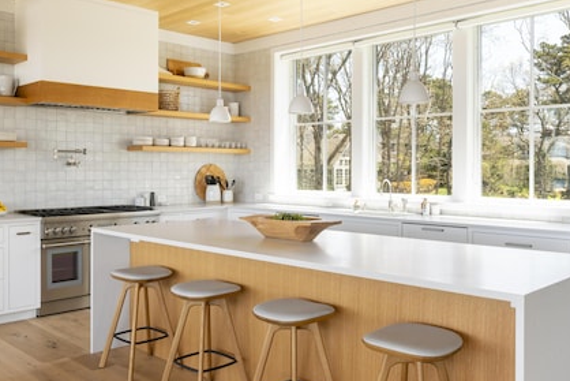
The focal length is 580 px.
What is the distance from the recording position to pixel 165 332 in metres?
3.90

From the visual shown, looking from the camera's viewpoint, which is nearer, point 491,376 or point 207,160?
point 491,376

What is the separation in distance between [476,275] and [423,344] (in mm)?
332

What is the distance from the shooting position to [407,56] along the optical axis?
576cm

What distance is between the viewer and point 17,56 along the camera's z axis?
500 cm

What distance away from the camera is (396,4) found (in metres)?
5.50

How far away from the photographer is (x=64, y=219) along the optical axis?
5.01 metres

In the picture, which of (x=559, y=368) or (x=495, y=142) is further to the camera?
(x=495, y=142)

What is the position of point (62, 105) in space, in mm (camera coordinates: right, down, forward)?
(-2058, -781, 5331)

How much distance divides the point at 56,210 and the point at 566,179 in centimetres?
443

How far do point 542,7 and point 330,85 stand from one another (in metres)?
2.36

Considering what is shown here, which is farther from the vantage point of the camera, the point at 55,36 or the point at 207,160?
the point at 207,160

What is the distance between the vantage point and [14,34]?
527 cm

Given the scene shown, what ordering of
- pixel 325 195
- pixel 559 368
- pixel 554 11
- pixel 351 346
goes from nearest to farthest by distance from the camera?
1. pixel 559 368
2. pixel 351 346
3. pixel 554 11
4. pixel 325 195

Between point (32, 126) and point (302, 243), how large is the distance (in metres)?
3.42

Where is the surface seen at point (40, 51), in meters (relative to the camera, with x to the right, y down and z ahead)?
(-2.07, -1.18, 4.88)

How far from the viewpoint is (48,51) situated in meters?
4.91

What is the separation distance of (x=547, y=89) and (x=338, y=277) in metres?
2.93

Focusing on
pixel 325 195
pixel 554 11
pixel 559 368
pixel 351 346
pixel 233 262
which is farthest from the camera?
pixel 325 195

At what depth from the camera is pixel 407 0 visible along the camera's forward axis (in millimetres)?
5360

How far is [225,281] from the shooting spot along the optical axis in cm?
342

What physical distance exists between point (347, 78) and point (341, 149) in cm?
76

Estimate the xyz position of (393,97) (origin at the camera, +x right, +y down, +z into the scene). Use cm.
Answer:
(109, -94, 587)
